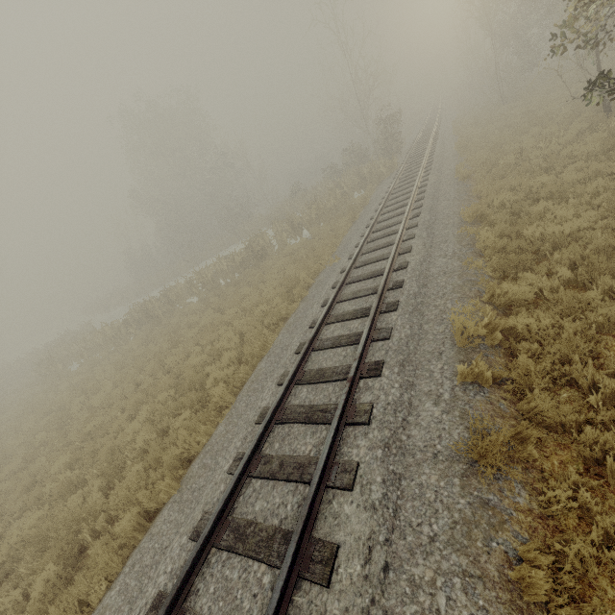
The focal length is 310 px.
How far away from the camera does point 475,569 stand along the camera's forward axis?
3.06 meters

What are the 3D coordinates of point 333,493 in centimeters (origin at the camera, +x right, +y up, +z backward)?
(36, -255, -422)

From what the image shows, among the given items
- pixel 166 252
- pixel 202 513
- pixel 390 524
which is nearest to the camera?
pixel 390 524

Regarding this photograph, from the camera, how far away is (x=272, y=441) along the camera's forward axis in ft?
18.4

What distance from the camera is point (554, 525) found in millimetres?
3383

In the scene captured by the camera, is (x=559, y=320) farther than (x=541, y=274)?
No

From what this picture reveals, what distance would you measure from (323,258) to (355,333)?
7.96m

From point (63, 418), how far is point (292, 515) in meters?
13.6

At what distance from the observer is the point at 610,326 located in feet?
16.0

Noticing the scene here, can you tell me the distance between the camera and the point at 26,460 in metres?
11.2

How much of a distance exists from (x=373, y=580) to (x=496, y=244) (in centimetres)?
745

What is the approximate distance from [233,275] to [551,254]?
57.7 ft

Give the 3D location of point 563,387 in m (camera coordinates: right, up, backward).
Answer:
(3.81, -1.19, -4.58)

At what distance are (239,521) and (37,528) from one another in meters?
5.84

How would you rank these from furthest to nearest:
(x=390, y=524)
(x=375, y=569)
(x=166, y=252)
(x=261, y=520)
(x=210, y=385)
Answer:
1. (x=166, y=252)
2. (x=210, y=385)
3. (x=261, y=520)
4. (x=390, y=524)
5. (x=375, y=569)

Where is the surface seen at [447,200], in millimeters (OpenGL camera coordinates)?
(5570, 4268, -12250)

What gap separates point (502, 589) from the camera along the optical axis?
9.57 feet

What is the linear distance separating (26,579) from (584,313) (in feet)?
40.7

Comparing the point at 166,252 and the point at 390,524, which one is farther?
the point at 166,252

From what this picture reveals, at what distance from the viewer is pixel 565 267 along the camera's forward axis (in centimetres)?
611

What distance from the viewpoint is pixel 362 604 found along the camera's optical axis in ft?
10.3

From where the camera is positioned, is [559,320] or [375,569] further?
[559,320]
